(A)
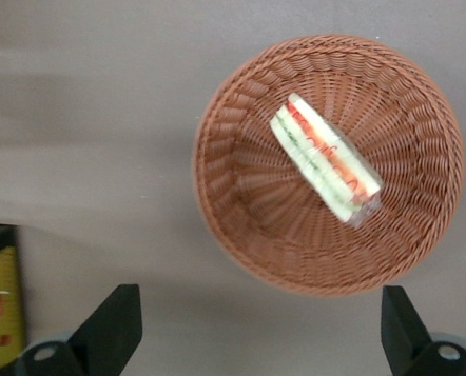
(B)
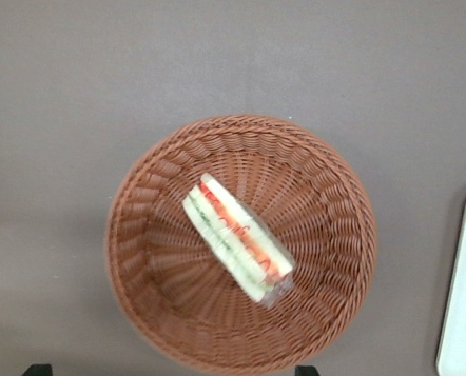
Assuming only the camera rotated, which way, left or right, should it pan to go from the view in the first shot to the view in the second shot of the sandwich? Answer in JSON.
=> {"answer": "right"}
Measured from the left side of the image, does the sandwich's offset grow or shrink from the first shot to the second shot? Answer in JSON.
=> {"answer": "shrink"}
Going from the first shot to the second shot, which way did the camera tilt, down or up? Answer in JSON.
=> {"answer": "up"}
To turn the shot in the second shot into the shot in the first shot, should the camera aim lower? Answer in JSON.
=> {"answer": "yes"}
